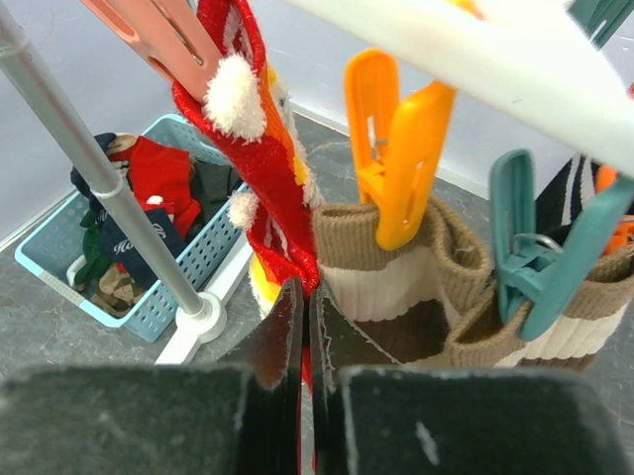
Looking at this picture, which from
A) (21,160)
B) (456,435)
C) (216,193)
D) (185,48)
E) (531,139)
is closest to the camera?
(456,435)

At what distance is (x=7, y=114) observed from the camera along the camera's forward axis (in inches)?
25.18

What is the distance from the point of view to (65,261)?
59.3 centimetres

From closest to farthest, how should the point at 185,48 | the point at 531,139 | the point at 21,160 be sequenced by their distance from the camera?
the point at 185,48
the point at 531,139
the point at 21,160

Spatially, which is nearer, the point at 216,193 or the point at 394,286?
the point at 394,286

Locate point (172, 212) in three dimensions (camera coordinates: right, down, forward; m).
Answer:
(-0.184, -0.032, 0.544)

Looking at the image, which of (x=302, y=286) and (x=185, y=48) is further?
(x=302, y=286)

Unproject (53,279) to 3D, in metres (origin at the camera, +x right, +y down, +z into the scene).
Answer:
(-0.310, 0.050, 0.499)

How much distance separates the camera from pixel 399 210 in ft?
0.382

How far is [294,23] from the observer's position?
2.123 feet

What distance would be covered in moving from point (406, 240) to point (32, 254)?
57.7 cm

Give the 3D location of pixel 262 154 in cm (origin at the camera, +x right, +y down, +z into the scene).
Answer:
(-1.4, -2.1, 10.7)

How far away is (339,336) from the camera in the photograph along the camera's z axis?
0.092 m

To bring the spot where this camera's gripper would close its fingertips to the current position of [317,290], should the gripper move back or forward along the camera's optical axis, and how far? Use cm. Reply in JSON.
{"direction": "back", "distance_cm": 2.0}

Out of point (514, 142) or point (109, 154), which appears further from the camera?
point (109, 154)

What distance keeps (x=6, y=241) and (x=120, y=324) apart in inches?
15.03

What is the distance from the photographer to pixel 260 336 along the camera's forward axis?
0.092 meters

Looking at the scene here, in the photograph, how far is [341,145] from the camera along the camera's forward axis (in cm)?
68.5

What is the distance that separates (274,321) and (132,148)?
1.884 ft

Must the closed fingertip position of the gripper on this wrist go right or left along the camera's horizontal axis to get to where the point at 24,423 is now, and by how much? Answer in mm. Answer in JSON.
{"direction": "left", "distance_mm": 19}

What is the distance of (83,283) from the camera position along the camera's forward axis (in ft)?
1.810

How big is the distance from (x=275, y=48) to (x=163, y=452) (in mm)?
761

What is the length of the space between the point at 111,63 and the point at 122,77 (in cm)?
3.0

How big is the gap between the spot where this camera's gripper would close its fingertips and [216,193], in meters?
0.460

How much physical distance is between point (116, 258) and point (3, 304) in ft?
0.693

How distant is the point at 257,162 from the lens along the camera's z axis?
0.108 meters

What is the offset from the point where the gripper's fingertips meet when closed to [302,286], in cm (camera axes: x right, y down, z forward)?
(-0.2, -0.2, -1.5)
